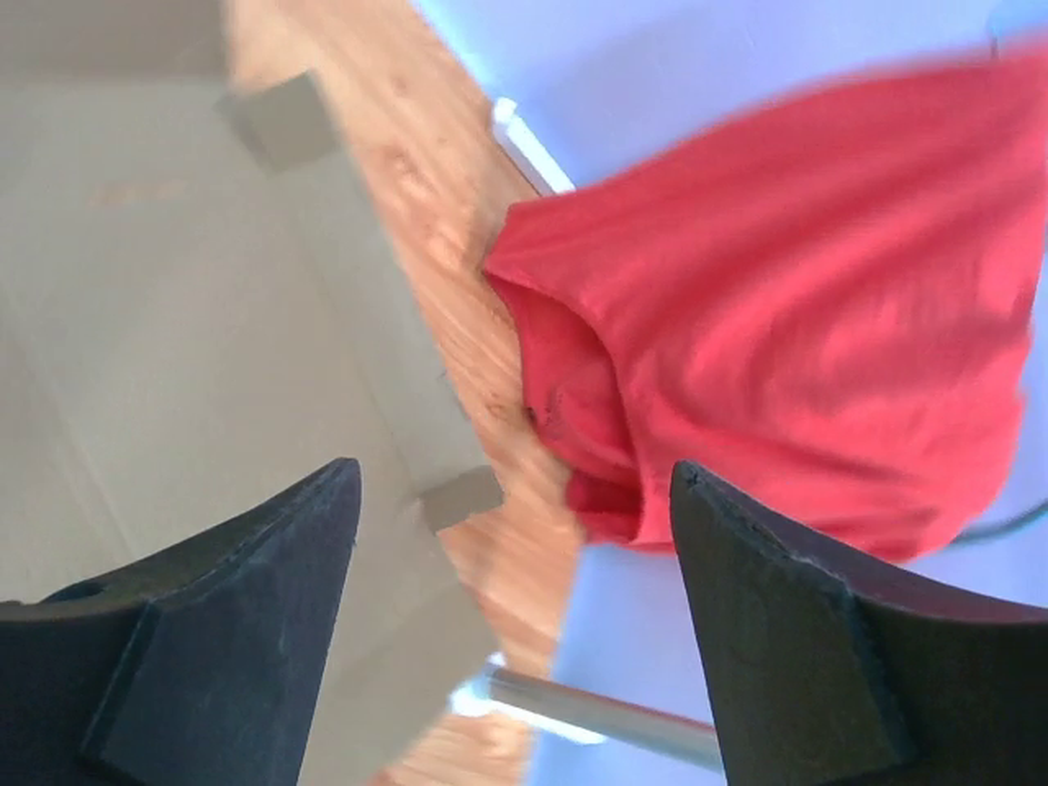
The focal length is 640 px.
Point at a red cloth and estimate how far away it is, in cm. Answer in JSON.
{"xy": [788, 307], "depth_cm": 43.7}
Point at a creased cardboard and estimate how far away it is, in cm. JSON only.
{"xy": [213, 328], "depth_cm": 41.0}
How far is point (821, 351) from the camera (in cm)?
43.1
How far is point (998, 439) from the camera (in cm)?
41.0
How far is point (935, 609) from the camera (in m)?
0.065
